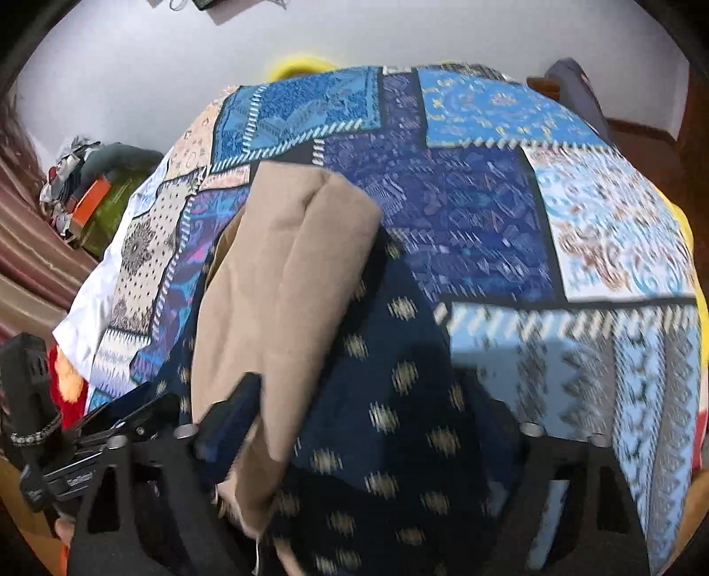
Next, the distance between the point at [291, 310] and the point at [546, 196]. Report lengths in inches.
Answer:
Best guess: 7.0 inches.
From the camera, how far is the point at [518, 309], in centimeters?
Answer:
It's 12.2 centimeters away.
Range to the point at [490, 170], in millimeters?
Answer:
Roughly 167 millimeters from the viewpoint.
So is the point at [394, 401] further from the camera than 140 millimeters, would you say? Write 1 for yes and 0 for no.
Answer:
0
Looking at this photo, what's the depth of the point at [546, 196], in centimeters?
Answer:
Depth: 14.3 centimeters.
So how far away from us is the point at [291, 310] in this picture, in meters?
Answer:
Maybe 0.100 meters.
